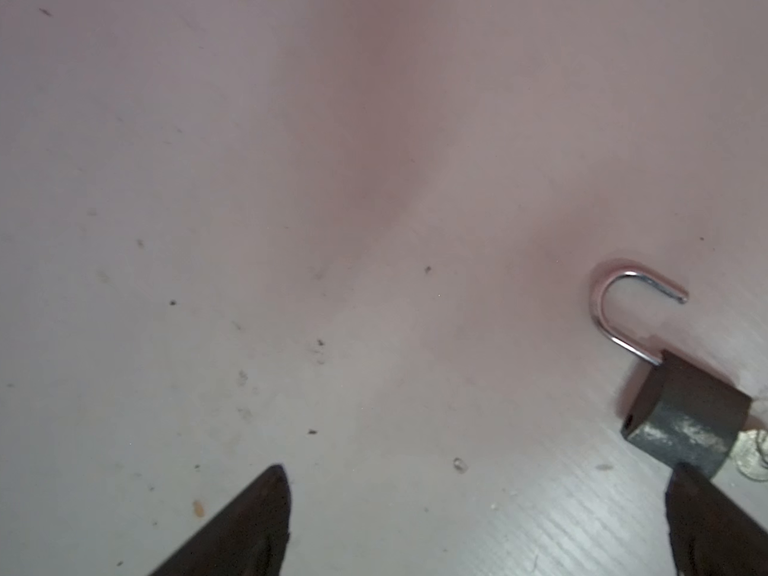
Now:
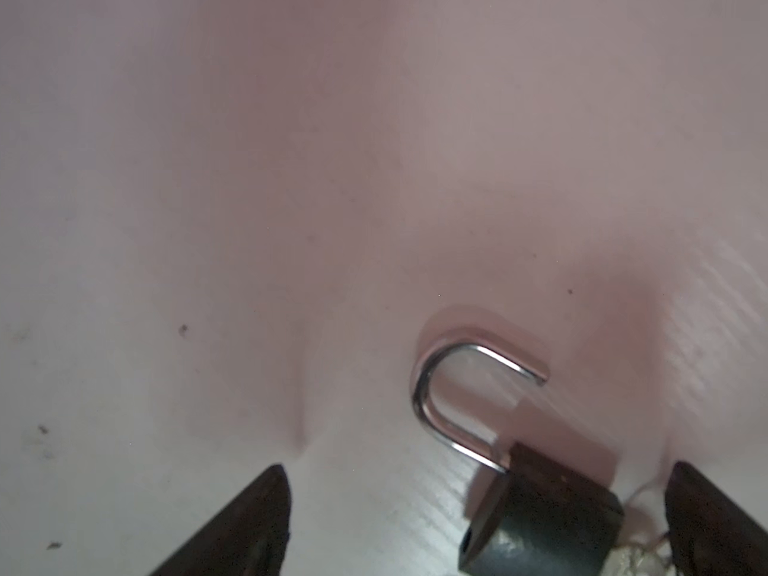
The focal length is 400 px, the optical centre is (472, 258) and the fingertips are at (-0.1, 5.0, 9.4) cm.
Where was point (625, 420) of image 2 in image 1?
[745, 334]
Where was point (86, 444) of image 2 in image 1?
[348, 353]
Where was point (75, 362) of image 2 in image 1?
[352, 293]
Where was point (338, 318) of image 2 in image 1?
[537, 259]
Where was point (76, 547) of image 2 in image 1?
[326, 434]
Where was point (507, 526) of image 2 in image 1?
[664, 400]
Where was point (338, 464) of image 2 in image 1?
[528, 369]
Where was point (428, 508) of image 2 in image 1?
[592, 405]
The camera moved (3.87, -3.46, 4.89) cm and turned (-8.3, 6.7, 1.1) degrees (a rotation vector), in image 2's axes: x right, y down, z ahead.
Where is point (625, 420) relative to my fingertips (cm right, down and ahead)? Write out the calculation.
Same point in image 1: (745, 334)
Lens distortion: small
Without the rotation = (745, 334) rotated by (8.3, -6.7, -1.1) degrees = (679, 268)
Shift in y = 268 - 420 = -152 px
Pixels from centre = 268 - 258 = 10 px
Depth = (focal length * move down - pixels from centre * move ahead) / shift = (400 * (-3.46) - 10 * 4.89) / (-152) = (-1384 - 48.9) / (-152) = -1432.9 / (-152) = 9.4 cm
Right of the camera ≈ 3.6 cm
Down from the camera ≈ 3.6 cm
Offset = (right, down, depth) - fingertips = (3.6, 3.6, 9.4) - (-0.1, 5.0, 9.4) = (3.7, -1.4, 0.0) cm
Between the fingers? maybe
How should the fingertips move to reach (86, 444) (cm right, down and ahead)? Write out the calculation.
Same point in image 1: (348, 353)
Lens distortion: small
Without the rotation = (348, 353) rotated by (8.3, -6.7, -1.1) degrees = (300, 299)
Shift in x = 300 - 86 = 214 px
Pixels from centre = 300 - 472 = -172 px
Depth = (focal length * move right - pixels from centre * move ahead) / shift = (400 * 3.87 - (-172) * 4.89) / 214 = (1548 - (-841.08)) / 214 = 2389.08 / 214 = 11.2 cm
Right of the camera ≈ -10.8 cm
Down from the camera ≈ 4.9 cm
Offset = (right, down, depth) - fingertips = (-10.8, 4.9, 11.2) - (-0.1, 5.0, 9.4) = (-10.7, -0.1, 1.8) cm
Between the fingers? no
